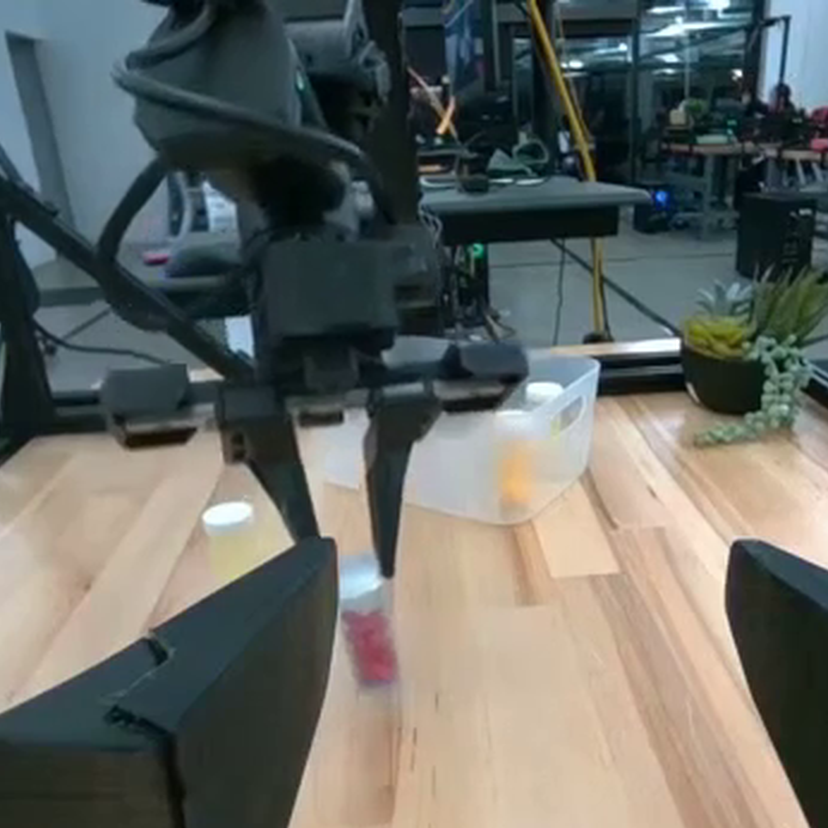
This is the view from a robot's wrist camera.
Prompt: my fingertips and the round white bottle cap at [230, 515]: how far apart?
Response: 34.1 cm

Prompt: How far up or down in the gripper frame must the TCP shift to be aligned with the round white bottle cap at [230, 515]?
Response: down: 13.1 cm

